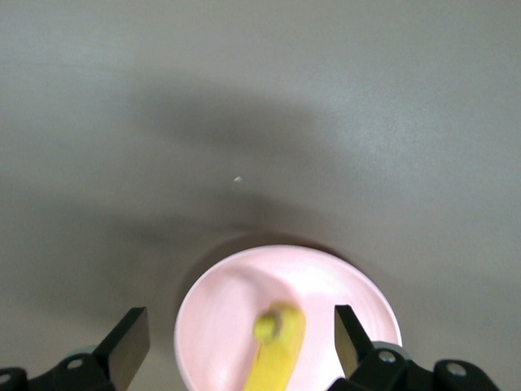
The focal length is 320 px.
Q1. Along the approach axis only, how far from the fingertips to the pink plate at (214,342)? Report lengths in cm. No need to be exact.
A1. 12 cm.

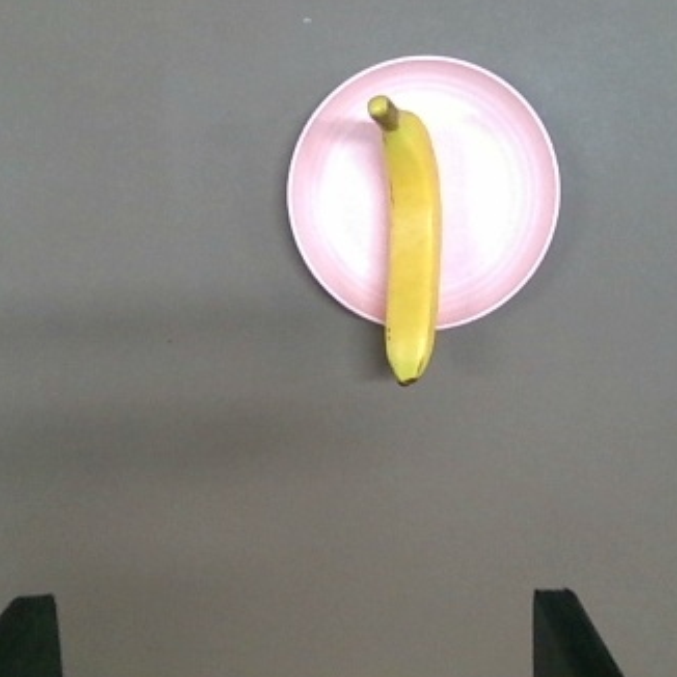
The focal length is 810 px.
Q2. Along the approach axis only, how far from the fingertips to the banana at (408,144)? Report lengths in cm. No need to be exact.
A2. 39 cm.

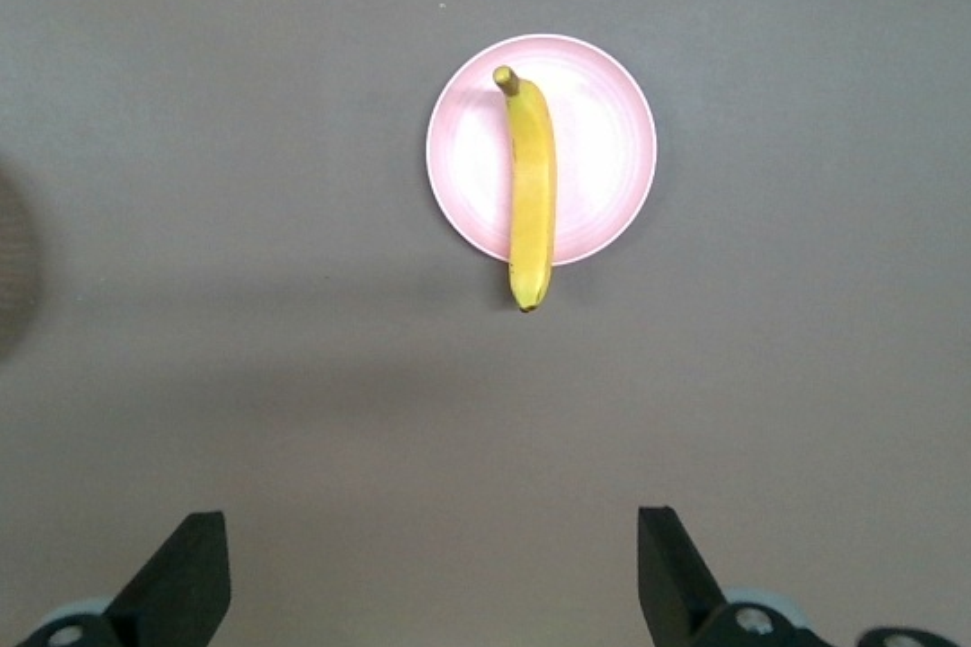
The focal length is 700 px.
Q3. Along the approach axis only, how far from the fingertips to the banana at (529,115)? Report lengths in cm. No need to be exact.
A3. 40 cm.

